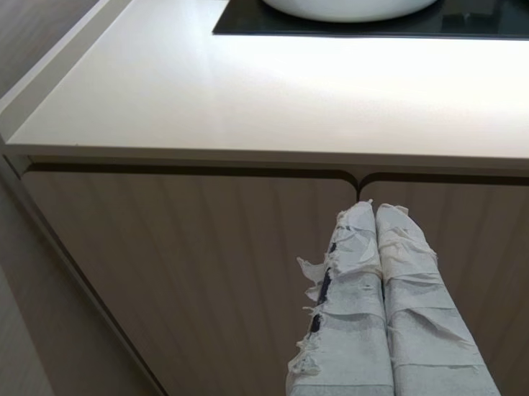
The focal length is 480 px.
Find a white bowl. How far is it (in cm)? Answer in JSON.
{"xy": [323, 5], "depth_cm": 69.6}
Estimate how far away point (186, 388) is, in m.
1.023
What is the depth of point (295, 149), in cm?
52.1
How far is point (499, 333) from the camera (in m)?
0.764
